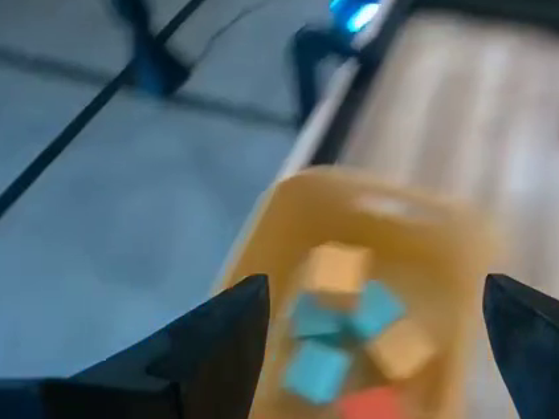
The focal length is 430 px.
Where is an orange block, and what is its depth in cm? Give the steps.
Location: (402, 350)
Opposite edges: (378, 368), (425, 333)
Size in the image = √((425 - 378)² + (368 - 333)²) = 59 px
Actual size ≈ 3.3 cm
Depth = focal length × actual size / size in the image = 430 × 3.3 / 59 = 24.1 cm
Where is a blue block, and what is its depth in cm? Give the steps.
Location: (317, 370)
Opposite edges: (292, 360), (342, 384)
Size in the image = √((342 - 292)² + (384 - 360)²) = 55 px
Actual size ≈ 3.1 cm
Depth = focal length × actual size / size in the image = 430 × 3.1 / 55 = 24.2 cm
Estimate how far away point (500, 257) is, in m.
0.309
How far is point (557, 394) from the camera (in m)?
0.077
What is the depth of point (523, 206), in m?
0.331
